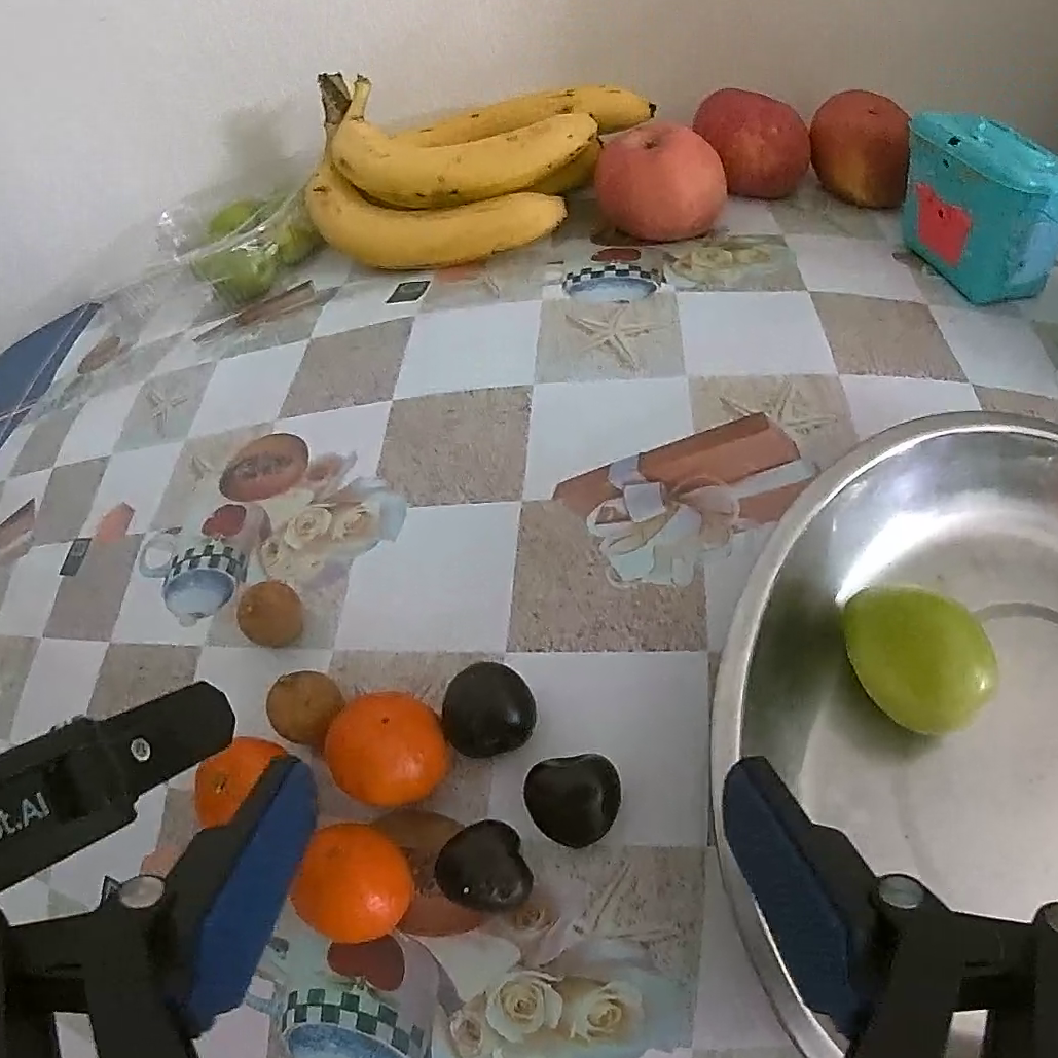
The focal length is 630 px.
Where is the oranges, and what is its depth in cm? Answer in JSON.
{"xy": [385, 749], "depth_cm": 17.4}
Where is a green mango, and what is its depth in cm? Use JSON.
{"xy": [919, 658], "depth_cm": 14.7}
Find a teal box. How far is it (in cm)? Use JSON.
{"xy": [986, 204], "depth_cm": 18.8}
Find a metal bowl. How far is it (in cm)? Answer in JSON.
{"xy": [765, 610], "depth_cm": 16.4}
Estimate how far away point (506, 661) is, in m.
0.210
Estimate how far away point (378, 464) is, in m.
0.266
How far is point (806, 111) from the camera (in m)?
0.307
